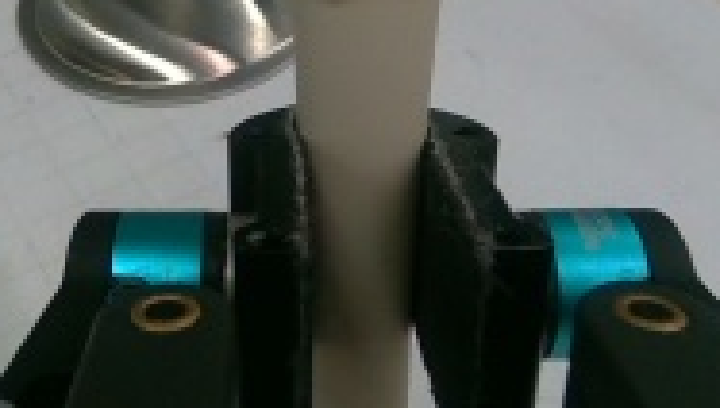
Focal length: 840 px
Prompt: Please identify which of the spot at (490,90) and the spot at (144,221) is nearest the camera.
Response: That would be the spot at (144,221).

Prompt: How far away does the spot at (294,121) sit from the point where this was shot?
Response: 9.6 centimeters or so.

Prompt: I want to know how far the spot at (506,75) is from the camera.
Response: Approximately 37.4 centimeters.

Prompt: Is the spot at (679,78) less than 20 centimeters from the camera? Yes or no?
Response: no

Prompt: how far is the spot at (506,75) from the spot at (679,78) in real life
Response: ~7.5 centimeters

